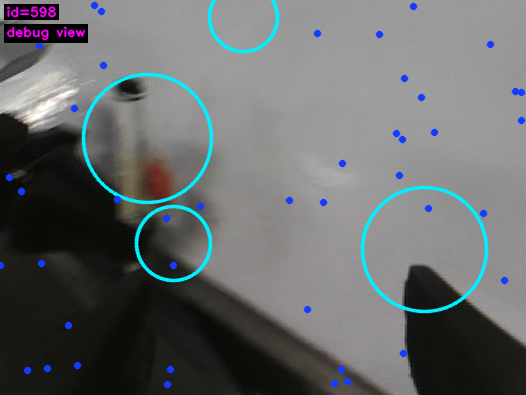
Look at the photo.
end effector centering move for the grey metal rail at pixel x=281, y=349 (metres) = 0.005 right, 0.137 down
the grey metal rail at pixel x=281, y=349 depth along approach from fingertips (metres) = 0.153
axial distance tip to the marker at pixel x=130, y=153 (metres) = 0.169
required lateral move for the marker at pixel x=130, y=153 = left
